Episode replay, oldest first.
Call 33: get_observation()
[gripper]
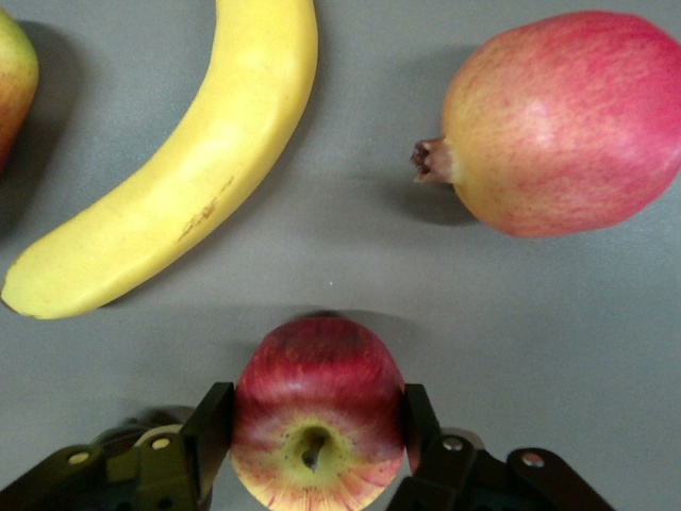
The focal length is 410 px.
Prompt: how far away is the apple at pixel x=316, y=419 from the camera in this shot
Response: Roughly 5.4 in from the viewpoint.

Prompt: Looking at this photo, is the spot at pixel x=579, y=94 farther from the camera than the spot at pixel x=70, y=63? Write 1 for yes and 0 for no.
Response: 0

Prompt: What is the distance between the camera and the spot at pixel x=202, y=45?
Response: Depth: 7.0 in.

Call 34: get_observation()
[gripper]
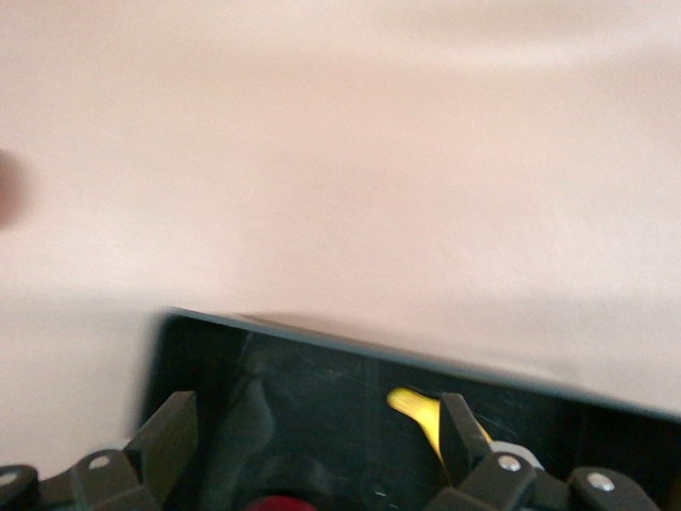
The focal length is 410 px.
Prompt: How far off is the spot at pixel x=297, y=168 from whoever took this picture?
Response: Looks like 13.3 in.

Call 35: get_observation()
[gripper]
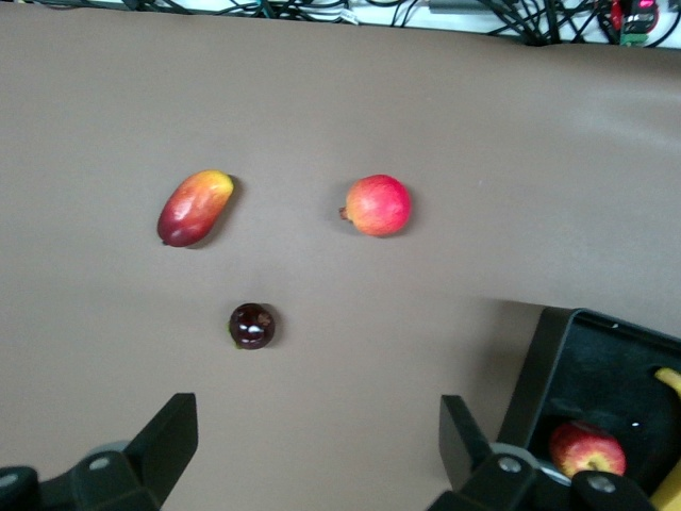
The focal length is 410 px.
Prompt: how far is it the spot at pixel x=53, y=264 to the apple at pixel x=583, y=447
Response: They're about 29.5 in apart.

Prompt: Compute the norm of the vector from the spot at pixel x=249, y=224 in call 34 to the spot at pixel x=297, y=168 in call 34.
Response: Estimated: 2.4 in.

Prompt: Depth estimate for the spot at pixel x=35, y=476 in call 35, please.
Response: Close to 4.0 in.

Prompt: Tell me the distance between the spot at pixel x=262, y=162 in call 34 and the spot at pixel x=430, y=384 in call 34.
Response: 8.9 in

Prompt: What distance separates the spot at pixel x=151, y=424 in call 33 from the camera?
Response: Around 7.7 in.

